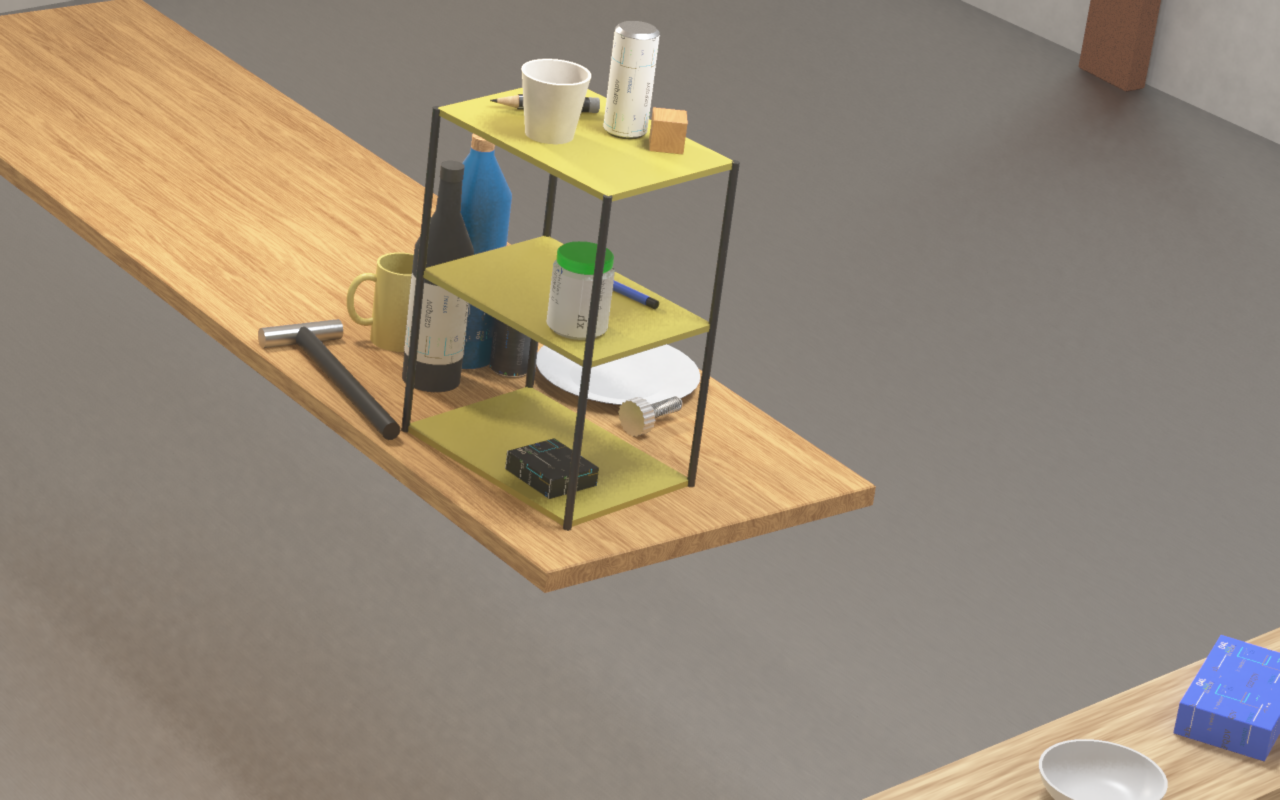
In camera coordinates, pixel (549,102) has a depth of 424 cm.
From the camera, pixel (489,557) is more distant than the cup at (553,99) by 129 cm.
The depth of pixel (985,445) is 608 cm.
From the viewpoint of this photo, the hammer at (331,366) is 461 cm away.
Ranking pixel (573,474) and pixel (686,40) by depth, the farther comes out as pixel (686,40).
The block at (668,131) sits 427 cm from the camera.
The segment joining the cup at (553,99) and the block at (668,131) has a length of 15 cm.
